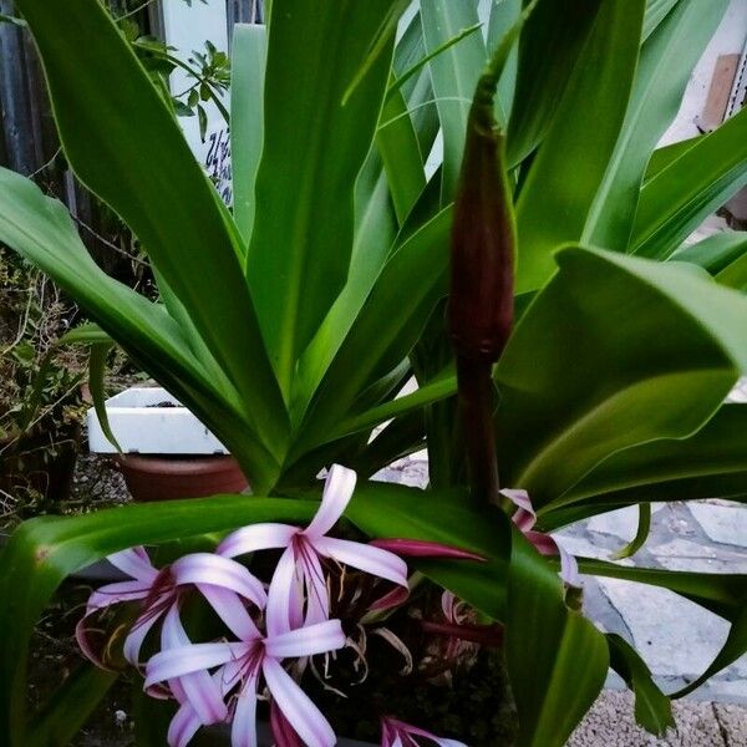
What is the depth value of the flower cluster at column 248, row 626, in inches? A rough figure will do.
About 38 in.

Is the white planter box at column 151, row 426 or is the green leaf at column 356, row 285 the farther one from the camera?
The white planter box.

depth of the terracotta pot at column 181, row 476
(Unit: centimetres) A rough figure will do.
About 198 cm.

